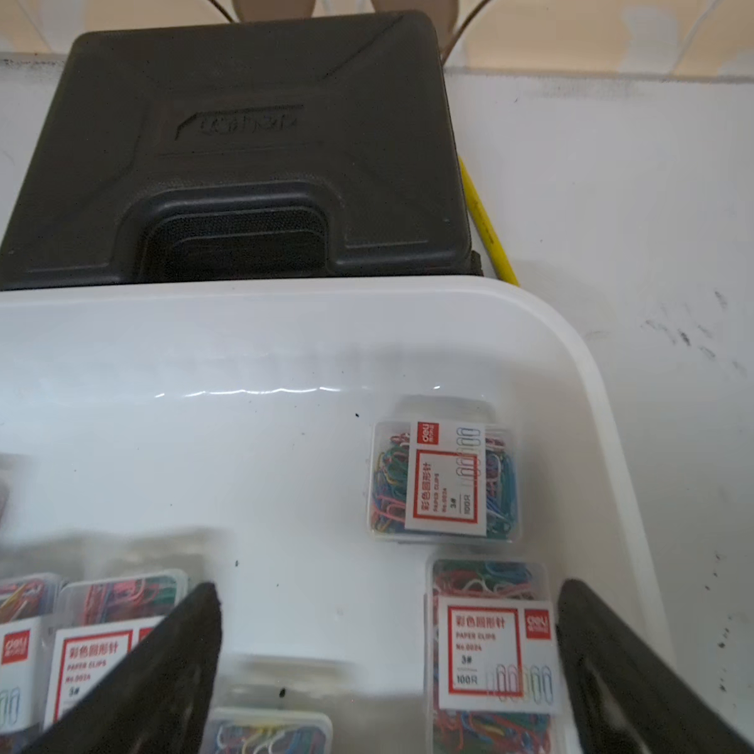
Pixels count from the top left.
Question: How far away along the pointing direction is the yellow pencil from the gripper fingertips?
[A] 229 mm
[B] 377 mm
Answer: A

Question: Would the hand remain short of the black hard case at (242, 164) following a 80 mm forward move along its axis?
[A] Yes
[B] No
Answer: A

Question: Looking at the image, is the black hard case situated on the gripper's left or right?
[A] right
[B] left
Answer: B

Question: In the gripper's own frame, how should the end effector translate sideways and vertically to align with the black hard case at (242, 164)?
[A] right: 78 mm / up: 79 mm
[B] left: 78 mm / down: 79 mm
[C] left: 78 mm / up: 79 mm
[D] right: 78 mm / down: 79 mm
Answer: C

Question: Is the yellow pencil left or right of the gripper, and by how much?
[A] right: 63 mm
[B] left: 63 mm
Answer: A

